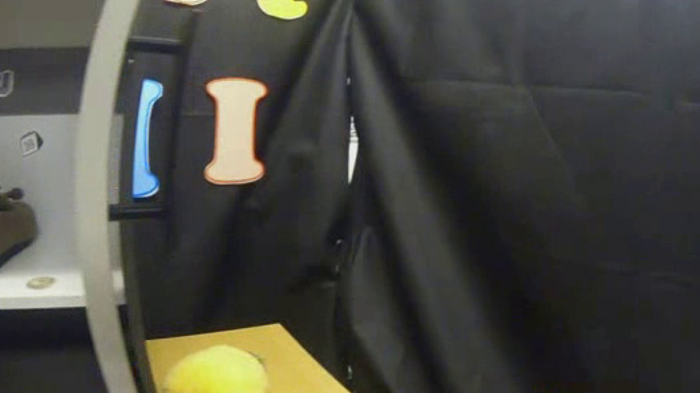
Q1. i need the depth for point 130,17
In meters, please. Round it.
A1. 0.16 meters

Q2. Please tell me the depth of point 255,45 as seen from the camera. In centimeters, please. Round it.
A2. 107 centimeters

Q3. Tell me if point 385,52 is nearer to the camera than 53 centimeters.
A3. no

